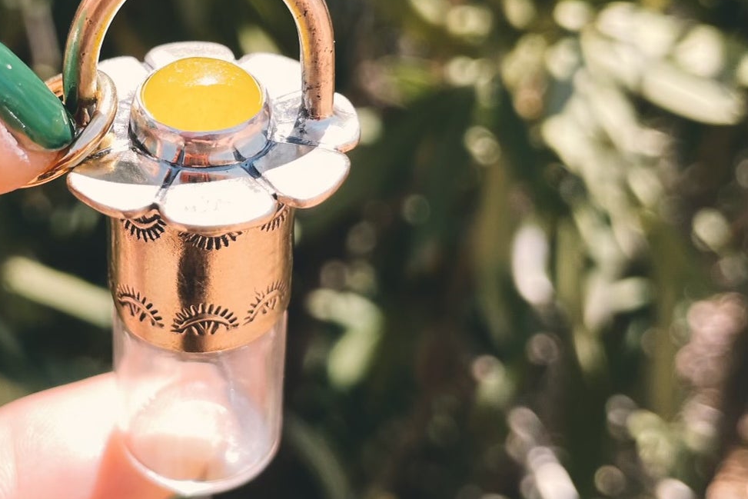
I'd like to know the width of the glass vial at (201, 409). 13 mm
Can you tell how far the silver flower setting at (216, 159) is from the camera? 119 mm
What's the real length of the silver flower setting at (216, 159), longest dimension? 23 mm
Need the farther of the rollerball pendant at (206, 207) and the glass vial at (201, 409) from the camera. The glass vial
